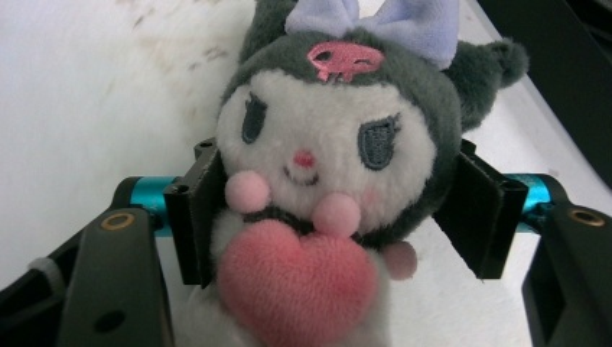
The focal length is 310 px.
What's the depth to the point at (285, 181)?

Its depth is about 0.075 meters.

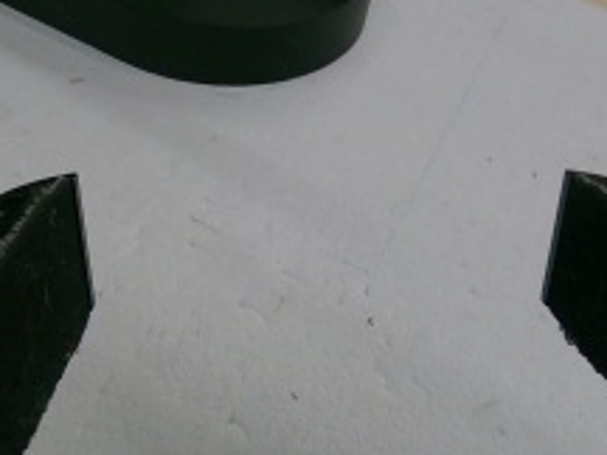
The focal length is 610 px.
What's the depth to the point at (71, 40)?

Its depth is about 0.270 meters.

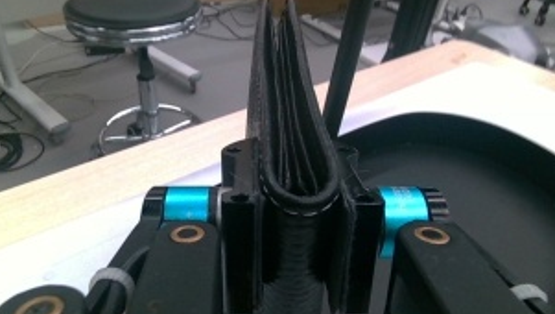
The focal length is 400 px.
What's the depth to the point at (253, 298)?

Its depth is about 0.089 meters.

